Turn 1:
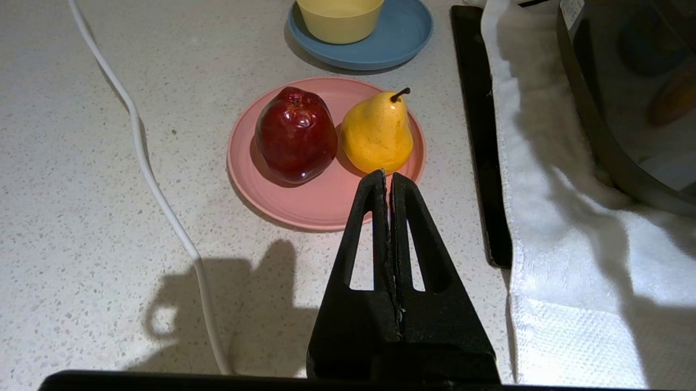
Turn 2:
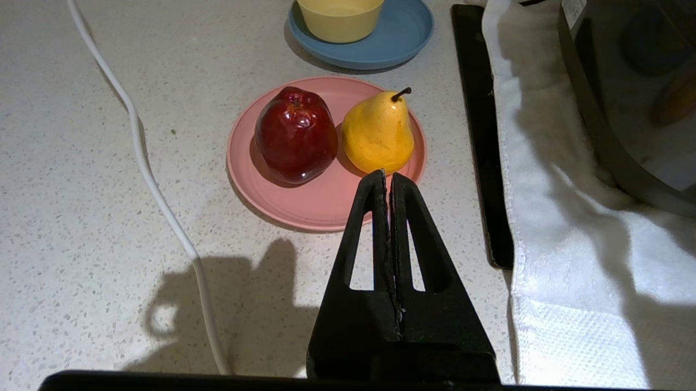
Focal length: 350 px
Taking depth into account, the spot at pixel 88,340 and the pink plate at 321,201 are 8.4 in apart.
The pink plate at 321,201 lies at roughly 13.2 in from the camera.
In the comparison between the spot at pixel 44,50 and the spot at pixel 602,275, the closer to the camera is the spot at pixel 602,275.
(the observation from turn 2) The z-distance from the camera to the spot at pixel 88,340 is 10.4 in.
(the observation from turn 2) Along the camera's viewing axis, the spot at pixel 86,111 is 15.1 in out.
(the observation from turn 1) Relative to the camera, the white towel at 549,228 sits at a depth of 13.3 in.
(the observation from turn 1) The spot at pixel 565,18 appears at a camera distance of 15.9 in.
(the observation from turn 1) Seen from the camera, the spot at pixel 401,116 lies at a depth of 12.0 in.
